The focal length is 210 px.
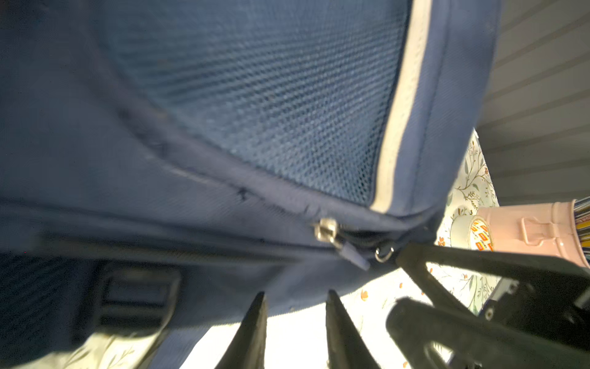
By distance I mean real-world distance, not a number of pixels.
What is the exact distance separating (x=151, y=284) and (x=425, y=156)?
13.4 centimetres

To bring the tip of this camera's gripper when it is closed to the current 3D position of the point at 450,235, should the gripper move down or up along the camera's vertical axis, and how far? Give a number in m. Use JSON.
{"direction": "down", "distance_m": 0.029}

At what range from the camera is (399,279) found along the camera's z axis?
268 millimetres

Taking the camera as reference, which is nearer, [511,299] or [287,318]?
[511,299]

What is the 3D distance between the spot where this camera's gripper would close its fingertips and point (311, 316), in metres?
0.129

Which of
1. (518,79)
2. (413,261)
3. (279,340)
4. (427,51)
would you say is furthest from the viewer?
(518,79)

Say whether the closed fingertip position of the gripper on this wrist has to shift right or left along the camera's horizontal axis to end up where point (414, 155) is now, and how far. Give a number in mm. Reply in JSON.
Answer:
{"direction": "right", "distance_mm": 44}

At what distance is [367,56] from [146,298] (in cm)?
13.4

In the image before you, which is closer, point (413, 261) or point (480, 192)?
point (413, 261)

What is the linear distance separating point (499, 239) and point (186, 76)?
0.480 meters

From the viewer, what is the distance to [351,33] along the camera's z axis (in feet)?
0.207

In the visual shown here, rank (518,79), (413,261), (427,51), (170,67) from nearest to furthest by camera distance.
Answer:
1. (170,67)
2. (427,51)
3. (413,261)
4. (518,79)

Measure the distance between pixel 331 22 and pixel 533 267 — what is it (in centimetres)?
14.0

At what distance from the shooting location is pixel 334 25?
6.1 cm

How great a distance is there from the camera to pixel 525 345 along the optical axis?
62 mm

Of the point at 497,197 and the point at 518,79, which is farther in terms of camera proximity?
the point at 497,197

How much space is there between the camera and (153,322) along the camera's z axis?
100mm

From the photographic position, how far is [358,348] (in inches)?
2.43

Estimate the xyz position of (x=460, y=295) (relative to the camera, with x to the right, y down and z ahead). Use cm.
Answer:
(26.1, 16.6, 32.7)

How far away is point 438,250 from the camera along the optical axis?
0.386 feet

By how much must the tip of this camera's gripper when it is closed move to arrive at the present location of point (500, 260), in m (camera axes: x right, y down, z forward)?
(0.106, -0.014, 0.012)

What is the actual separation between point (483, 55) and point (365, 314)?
23.7 centimetres

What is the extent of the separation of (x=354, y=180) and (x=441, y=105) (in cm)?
4.9

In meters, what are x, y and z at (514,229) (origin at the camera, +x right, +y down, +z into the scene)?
(0.352, 0.068, 0.332)

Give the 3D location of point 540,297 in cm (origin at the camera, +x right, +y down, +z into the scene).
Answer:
(12.1, 5.2, 10.1)

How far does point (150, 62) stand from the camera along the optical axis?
4.8 centimetres

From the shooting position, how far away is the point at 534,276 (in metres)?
0.101
